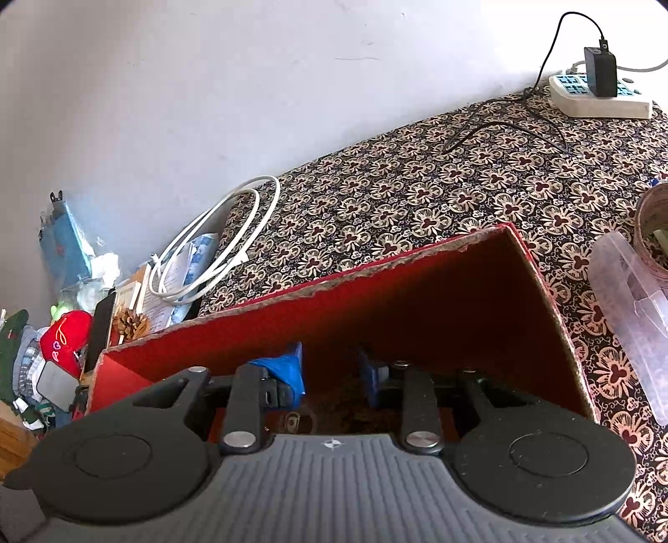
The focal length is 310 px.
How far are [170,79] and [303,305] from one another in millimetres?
476

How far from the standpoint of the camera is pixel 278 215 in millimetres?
437

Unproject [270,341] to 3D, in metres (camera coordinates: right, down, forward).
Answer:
(-0.036, 0.040, 0.173)

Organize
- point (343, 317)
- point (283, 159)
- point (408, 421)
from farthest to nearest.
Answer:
point (283, 159)
point (343, 317)
point (408, 421)

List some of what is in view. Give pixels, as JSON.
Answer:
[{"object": "plastic case", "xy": [631, 309]}]

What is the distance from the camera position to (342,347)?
0.587 ft

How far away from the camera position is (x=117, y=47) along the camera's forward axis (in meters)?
0.32

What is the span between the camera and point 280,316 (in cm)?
15.5

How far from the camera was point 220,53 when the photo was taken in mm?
361

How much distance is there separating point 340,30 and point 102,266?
2.258 feet

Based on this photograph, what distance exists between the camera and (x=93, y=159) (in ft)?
1.54

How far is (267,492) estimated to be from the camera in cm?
4.2

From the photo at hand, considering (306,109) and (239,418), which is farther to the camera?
(306,109)

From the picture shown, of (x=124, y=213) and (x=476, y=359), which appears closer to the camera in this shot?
(x=476, y=359)

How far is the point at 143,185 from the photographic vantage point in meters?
0.53

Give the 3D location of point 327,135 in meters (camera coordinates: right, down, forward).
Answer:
(-0.009, -0.224, 0.475)

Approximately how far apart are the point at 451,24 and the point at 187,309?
0.58m

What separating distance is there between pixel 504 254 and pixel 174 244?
61.4cm
